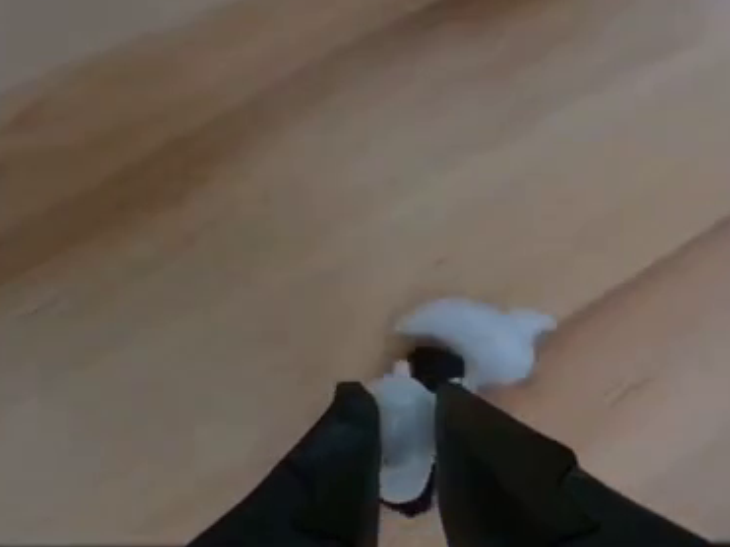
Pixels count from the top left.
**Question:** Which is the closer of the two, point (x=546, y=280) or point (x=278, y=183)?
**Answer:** Closer: point (x=278, y=183)

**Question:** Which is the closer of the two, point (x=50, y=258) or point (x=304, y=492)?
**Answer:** Closer: point (x=304, y=492)

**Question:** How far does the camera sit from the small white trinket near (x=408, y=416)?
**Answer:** 12 centimetres, roughly.

